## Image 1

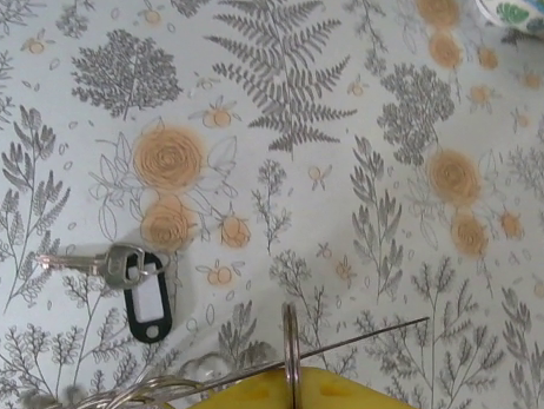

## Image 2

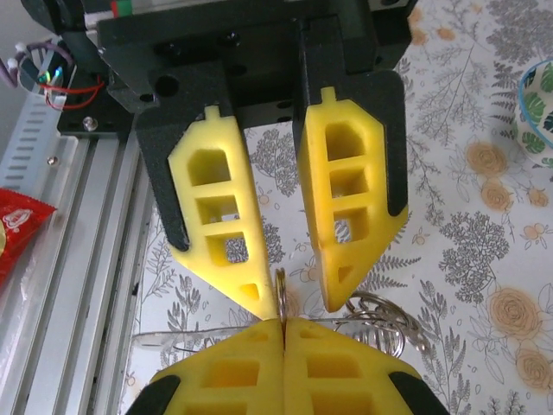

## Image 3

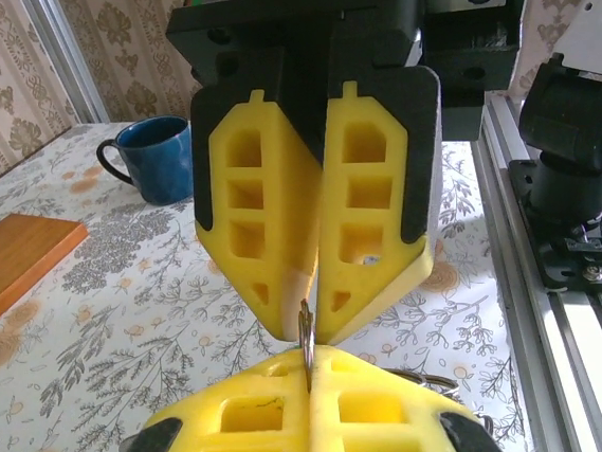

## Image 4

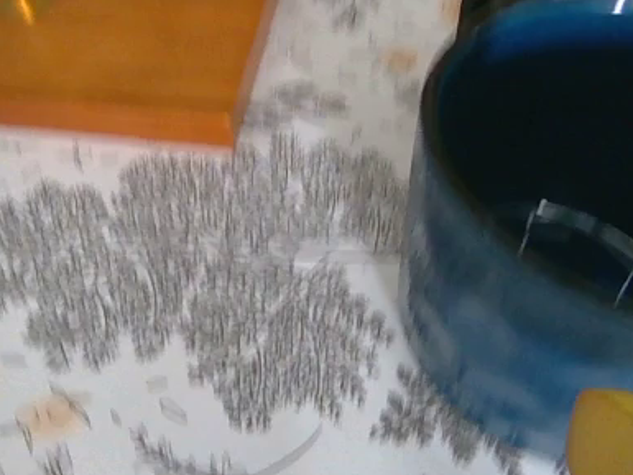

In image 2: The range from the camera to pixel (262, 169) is 0.325 m.
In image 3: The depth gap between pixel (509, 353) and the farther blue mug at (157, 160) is 0.171 m.
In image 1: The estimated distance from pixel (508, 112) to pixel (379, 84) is 0.110 m.
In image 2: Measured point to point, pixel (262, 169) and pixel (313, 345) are 0.261 m apart.
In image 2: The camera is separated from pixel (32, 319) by 0.268 m.
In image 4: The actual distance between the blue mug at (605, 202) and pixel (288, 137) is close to 0.109 m.
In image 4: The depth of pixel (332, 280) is 0.207 m.
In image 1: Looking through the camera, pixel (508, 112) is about 0.353 m away.
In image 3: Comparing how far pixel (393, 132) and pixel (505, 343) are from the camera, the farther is pixel (505, 343).
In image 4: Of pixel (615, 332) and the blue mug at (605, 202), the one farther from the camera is the blue mug at (605, 202).
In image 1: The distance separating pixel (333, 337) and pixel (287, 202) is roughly 0.085 m.
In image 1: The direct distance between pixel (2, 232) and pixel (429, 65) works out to 0.304 m.
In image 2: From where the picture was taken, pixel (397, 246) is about 0.295 m away.
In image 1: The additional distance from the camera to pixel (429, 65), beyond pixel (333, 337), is 0.082 m.
